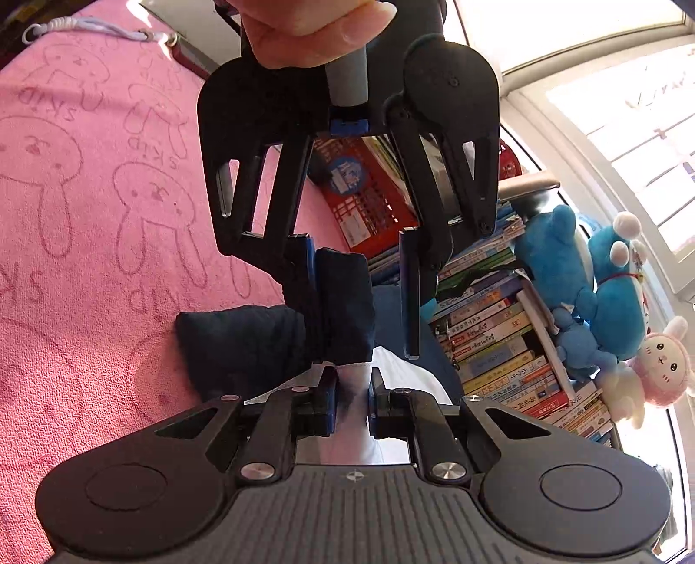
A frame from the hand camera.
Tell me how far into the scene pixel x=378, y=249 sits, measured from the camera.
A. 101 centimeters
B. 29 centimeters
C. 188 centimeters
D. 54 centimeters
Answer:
D
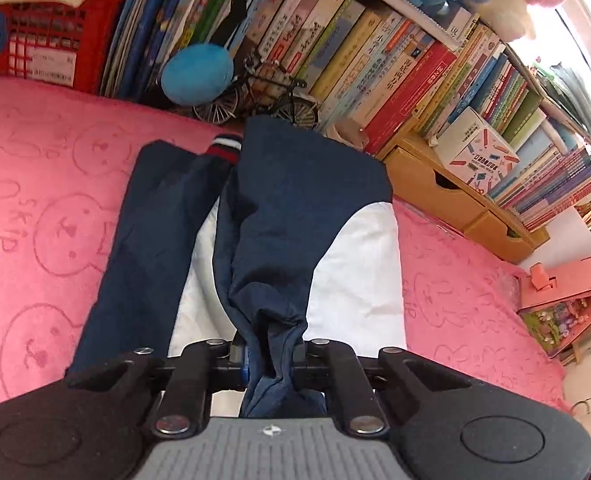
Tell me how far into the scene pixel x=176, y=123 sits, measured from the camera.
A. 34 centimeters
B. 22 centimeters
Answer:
A
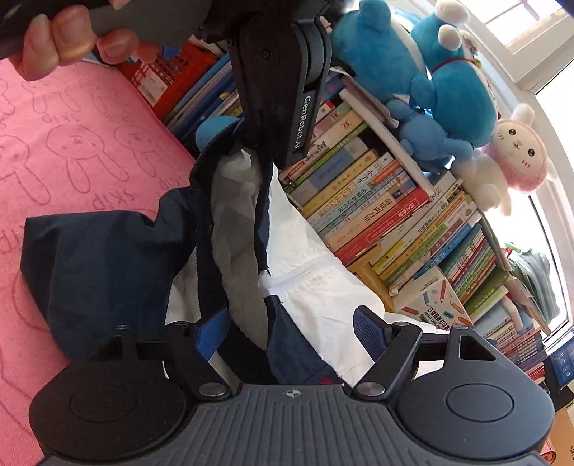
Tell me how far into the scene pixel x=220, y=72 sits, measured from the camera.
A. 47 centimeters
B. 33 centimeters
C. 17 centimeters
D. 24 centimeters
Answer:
B
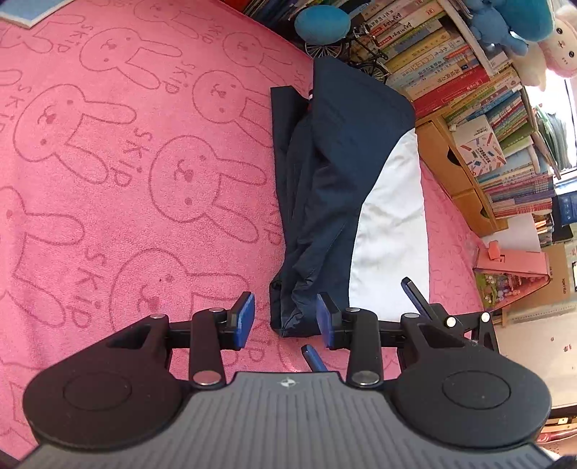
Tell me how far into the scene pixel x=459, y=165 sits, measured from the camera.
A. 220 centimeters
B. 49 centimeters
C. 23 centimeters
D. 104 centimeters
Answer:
B
